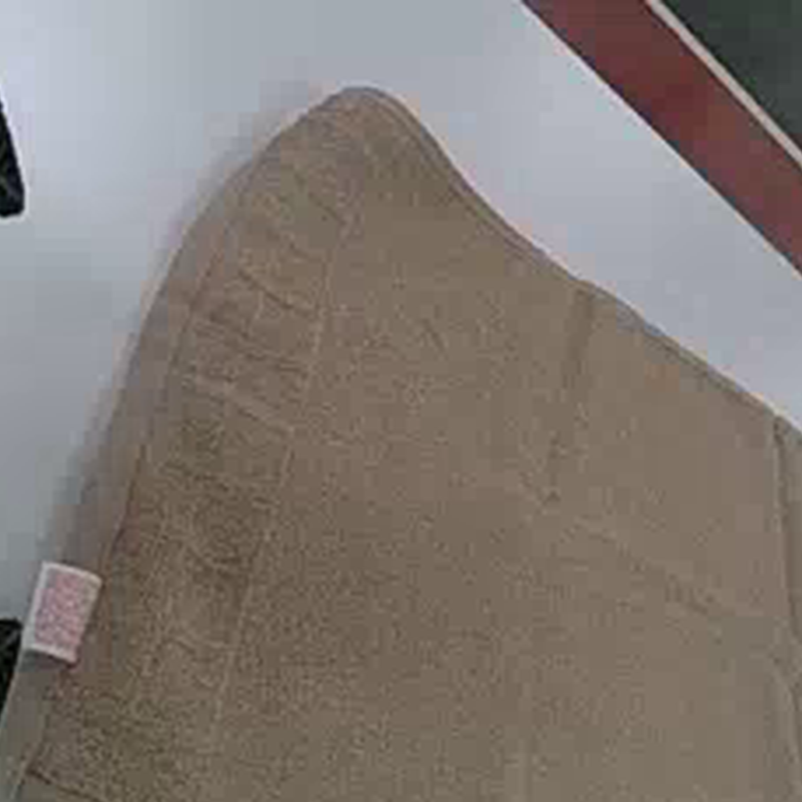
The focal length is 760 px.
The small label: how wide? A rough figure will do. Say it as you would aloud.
Eighteen millimetres

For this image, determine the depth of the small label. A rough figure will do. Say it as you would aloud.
Two hundred thirty-nine millimetres

